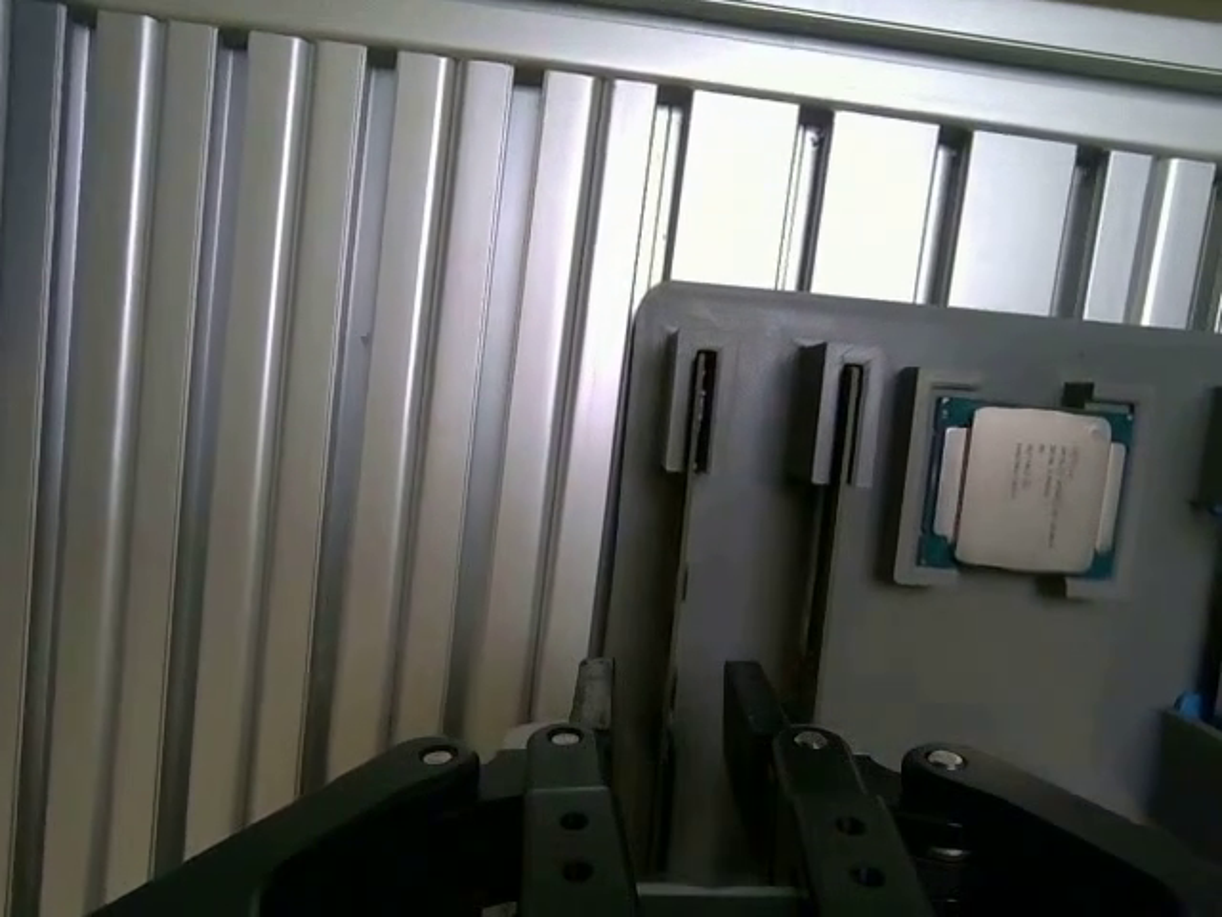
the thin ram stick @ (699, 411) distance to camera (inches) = 7.2
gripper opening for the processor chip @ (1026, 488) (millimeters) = 53
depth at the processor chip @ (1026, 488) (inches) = 7.7
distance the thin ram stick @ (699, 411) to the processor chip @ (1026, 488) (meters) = 0.090
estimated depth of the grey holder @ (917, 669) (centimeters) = 21.2
